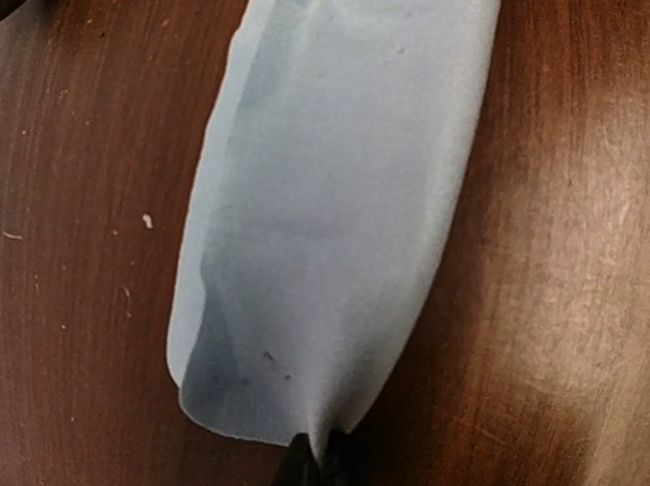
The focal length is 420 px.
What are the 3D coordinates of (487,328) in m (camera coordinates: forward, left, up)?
(0.085, -0.035, -0.019)

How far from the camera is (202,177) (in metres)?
0.109

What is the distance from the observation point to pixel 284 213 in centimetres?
10.1

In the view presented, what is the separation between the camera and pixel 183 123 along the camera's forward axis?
0.113 meters

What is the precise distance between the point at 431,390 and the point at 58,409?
14.3 centimetres

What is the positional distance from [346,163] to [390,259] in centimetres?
2.5

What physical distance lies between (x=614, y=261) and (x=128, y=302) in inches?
5.20

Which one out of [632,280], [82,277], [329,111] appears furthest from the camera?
[82,277]

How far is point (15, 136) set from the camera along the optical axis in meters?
0.149

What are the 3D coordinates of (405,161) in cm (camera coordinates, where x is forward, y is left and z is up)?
(9.2, -1.8, 1.8)

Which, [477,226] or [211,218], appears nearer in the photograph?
[477,226]

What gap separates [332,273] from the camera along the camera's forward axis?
96 millimetres

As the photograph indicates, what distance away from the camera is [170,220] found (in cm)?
11.4

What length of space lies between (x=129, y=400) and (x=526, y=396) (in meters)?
0.117

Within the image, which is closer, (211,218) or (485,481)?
(485,481)

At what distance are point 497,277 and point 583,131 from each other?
38mm

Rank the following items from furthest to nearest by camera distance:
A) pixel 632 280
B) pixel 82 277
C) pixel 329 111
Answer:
pixel 82 277, pixel 329 111, pixel 632 280

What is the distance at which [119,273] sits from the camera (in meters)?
0.121

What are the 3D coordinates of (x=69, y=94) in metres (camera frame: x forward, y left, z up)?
(0.134, 0.099, 0.057)

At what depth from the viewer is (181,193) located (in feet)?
0.368

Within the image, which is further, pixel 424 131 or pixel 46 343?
pixel 46 343

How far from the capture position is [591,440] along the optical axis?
0.246 ft

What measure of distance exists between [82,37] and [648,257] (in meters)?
0.197
